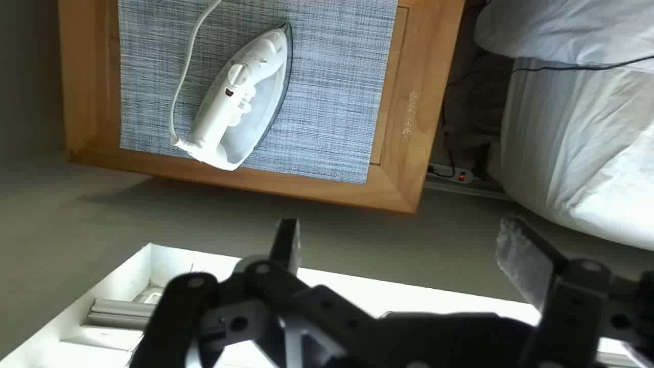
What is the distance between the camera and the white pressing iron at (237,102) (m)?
about 0.526 m
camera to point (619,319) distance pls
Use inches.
about 4.5 in
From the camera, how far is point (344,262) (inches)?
about 23.5 in
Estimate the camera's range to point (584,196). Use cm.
about 66.4 cm
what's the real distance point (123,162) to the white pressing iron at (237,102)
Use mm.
about 303 mm
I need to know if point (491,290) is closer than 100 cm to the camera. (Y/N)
Y
